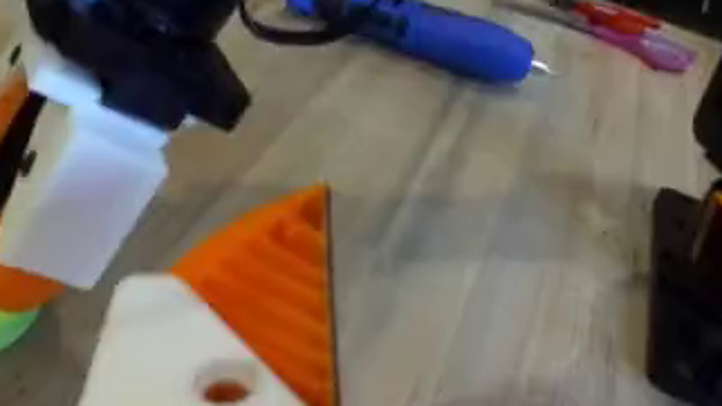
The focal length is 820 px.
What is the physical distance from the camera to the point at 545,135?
61.5cm

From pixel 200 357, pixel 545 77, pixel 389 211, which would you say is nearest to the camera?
pixel 200 357

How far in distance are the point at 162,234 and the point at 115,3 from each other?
0.603ft

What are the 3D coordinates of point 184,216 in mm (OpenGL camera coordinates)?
(-94, -7, -432)

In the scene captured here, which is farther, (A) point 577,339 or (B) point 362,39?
(B) point 362,39

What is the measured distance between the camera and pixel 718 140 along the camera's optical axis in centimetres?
41.9

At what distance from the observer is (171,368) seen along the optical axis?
11.1 centimetres

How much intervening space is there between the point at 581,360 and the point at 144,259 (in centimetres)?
22.7

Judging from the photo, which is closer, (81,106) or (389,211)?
(81,106)

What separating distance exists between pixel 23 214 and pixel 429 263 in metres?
0.249

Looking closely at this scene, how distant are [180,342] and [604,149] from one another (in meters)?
0.552

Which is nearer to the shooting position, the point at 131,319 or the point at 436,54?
the point at 131,319

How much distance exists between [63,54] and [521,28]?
60.1 centimetres

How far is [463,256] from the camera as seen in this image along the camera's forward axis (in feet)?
1.539

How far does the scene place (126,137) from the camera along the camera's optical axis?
258 millimetres

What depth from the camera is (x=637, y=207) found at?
22.30 inches

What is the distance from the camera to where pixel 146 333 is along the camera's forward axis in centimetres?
11.9

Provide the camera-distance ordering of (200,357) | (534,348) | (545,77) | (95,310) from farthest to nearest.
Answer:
(545,77) → (534,348) → (95,310) → (200,357)

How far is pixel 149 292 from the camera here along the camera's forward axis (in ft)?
0.419

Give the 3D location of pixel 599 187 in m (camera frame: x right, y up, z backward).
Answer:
(0.166, 0.011, -0.575)

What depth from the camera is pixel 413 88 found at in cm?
62.0

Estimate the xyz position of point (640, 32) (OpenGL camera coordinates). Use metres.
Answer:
(0.274, 0.168, -0.811)

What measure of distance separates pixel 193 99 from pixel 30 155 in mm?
59
